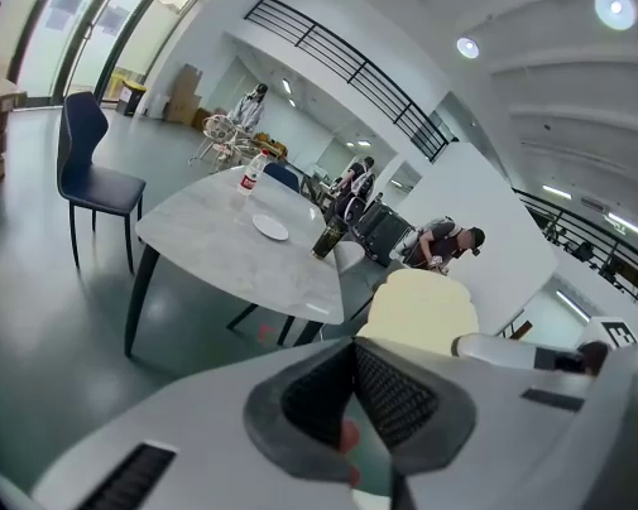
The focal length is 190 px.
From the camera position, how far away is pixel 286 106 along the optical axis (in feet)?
16.938

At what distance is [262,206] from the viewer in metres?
0.857

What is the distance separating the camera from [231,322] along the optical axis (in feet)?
3.517

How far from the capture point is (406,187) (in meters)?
5.237

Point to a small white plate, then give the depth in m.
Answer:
(272, 227), 0.748 m

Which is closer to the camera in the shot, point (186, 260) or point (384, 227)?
point (186, 260)

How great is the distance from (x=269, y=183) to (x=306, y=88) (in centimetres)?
463.9

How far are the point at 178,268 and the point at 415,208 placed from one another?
4.472 m

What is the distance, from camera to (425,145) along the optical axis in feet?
13.252

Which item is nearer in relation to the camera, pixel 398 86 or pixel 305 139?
pixel 398 86

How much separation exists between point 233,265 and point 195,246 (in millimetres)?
107

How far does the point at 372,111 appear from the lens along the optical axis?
3709mm

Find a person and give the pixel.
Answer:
(446, 251)

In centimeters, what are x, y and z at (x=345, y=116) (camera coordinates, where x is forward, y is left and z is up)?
(417.0, -58.3, 356.2)

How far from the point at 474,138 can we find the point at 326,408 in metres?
6.756

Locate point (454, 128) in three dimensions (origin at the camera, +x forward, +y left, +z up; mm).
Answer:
(3811, -3650, 3554)

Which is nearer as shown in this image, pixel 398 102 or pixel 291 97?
pixel 398 102

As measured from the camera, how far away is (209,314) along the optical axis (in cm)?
108.6

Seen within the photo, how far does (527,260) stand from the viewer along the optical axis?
5.576ft
